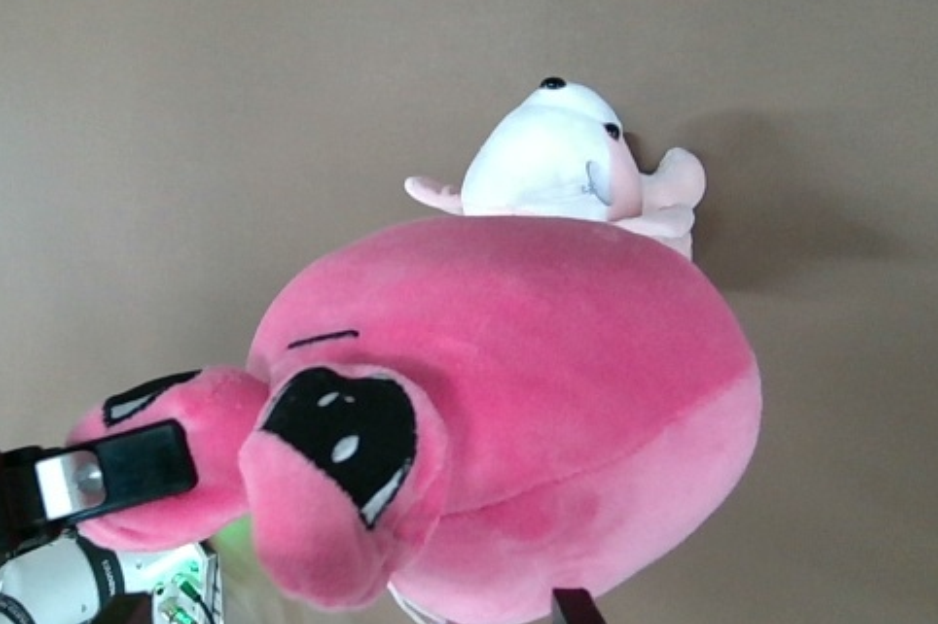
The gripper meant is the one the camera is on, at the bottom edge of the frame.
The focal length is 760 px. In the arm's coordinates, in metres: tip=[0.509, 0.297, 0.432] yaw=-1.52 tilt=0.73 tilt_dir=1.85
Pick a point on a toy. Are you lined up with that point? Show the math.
Toy: pixel (551, 409)
Where the gripper would land, going straight down: (423, 562)
Offset right in the picture: about 0.019 m
Offset up in the picture: about 0.037 m
Picture right, in the arm's axes = (cos(yaw), sin(yaw)) = (cos(-1.52), sin(-1.52)) = (0.051, -0.999)
Picture up, in the arm's axes = (-sin(yaw), cos(yaw)) = (0.999, 0.051)
Move = offset right * picture right + offset up * picture up = 0.019 * (0.051, -0.999) + 0.037 * (0.999, 0.051) = (0.038, -0.017) m
Goal = tip + move = (0.509, 0.297) + (0.038, -0.017) = (0.547, 0.280) m
Distance to move = sqrt(0.038^2 + (-0.017)^2) = 0.042 m
Lined up (within 0.02 m)? 0.042 >= 0.02, so no
